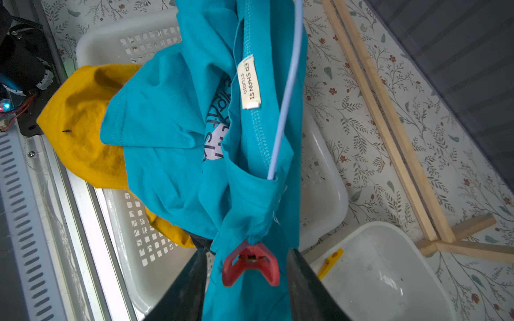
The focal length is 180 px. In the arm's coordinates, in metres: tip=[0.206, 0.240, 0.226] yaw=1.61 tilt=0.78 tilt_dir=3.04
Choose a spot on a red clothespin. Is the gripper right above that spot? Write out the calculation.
Red clothespin: pixel (250, 263)
Where the gripper would land: (247, 255)
Offset right in the image ~ 0.003 m
Offset up in the image ~ -0.004 m
Image right, in the arm's axes = (cos(yaw), sin(yaw)) = (cos(1.61), sin(1.61)) = (-0.039, 0.999)
Image up, in the arm's axes = (-sin(yaw), cos(yaw)) = (-0.999, -0.039)
Move = offset right * image right + offset up * image up = 0.003 * (-0.039, 0.999) + (-0.004) * (-0.999, -0.039) = (0.004, 0.003) m
Goal = tip + move = (0.206, 0.240) + (0.004, 0.003) = (0.210, 0.243) m
Distance to move = sqrt(0.004**2 + 0.003**2) = 0.005 m
Lined up (within 0.02 m)? 0.005 < 0.02, so yes
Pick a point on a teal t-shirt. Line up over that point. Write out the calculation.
Teal t-shirt: pixel (172, 111)
Where the gripper would land: (247, 255)
Offset right in the image ~ -0.065 m
Offset up in the image ~ 0.106 m
Image right, in the arm's axes = (cos(yaw), sin(yaw)) = (cos(1.61), sin(1.61)) = (-0.039, 0.999)
Image up, in the arm's axes = (-sin(yaw), cos(yaw)) = (-0.999, -0.039)
Move = offset right * image right + offset up * image up = -0.065 * (-0.039, 0.999) + 0.106 * (-0.999, -0.039) = (-0.103, -0.069) m
Goal = tip + move = (0.206, 0.240) + (-0.103, -0.069) = (0.103, 0.171) m
Distance to move = sqrt((-0.103)**2 + (-0.069)**2) = 0.124 m
Lined up to begin with (within 0.02 m)? 0.124 >= 0.02, so no
